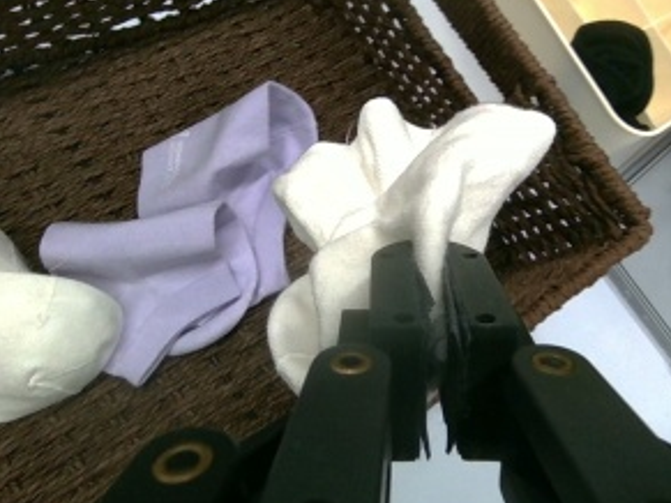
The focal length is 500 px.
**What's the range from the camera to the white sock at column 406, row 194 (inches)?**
4.8

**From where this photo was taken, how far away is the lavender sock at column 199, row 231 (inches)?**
9.8

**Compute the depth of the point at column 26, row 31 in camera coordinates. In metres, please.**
0.277

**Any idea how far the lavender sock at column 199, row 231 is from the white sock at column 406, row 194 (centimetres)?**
15.3

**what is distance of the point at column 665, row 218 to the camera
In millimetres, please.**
366

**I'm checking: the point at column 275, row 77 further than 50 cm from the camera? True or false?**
False.

